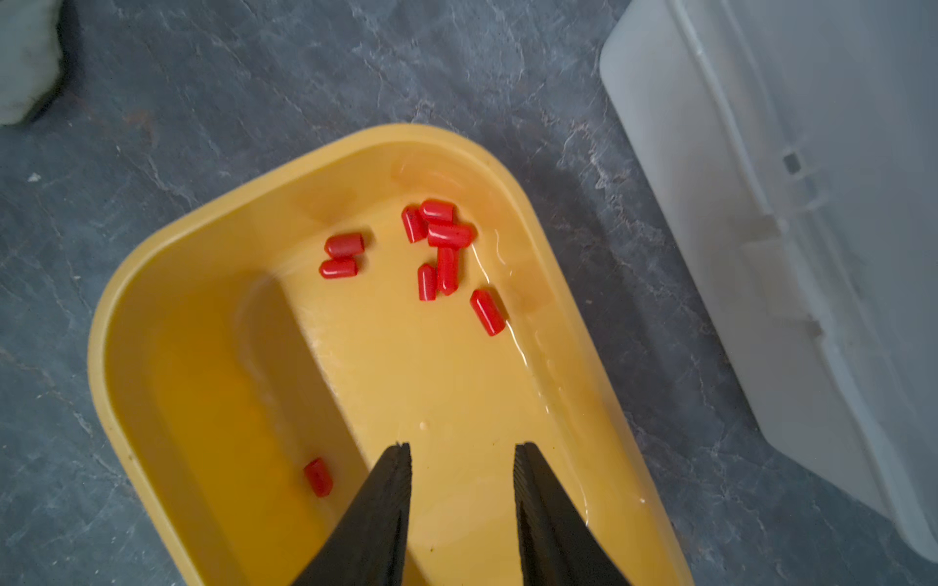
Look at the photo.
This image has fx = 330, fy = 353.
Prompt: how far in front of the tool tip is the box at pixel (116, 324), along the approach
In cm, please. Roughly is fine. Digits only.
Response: 3

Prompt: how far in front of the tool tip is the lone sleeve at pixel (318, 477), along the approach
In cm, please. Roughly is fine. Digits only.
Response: 5

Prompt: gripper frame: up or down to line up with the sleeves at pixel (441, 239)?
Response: up

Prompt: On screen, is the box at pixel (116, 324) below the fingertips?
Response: no

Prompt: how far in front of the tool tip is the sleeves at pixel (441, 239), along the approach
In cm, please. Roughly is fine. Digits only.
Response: 10

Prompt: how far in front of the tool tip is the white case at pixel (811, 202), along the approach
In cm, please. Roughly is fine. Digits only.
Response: 5

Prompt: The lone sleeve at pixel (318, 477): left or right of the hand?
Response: left

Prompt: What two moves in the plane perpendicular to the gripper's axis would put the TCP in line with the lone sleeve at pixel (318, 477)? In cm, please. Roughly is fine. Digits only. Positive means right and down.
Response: [-8, 7]

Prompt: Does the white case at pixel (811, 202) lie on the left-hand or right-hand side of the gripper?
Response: right

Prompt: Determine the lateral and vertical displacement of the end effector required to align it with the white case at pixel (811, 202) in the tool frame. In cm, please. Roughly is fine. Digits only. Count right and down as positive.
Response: [12, -6]

